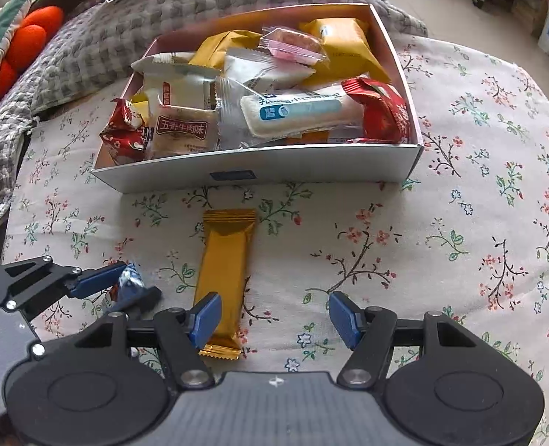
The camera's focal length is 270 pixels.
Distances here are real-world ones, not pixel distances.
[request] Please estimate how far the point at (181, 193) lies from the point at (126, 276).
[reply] 80 mm
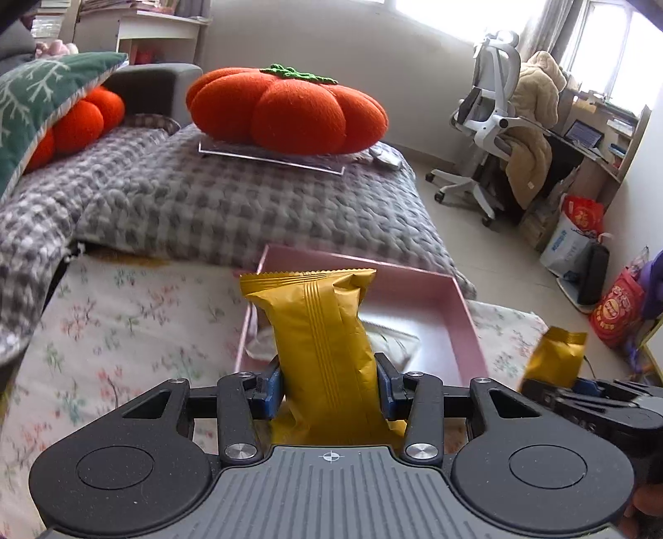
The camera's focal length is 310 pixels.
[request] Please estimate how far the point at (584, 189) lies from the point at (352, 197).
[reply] 1666 mm
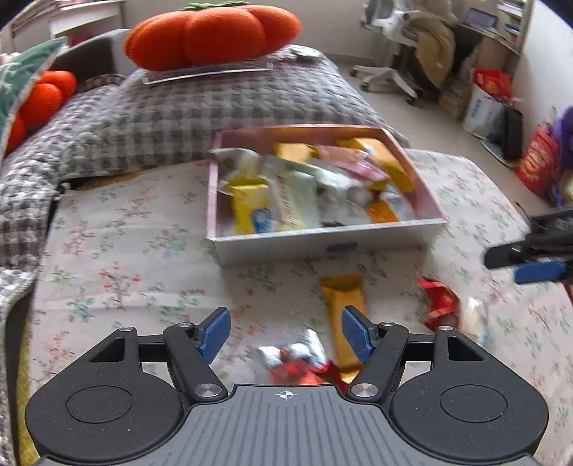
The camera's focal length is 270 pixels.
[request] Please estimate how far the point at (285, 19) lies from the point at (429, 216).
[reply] 432 mm
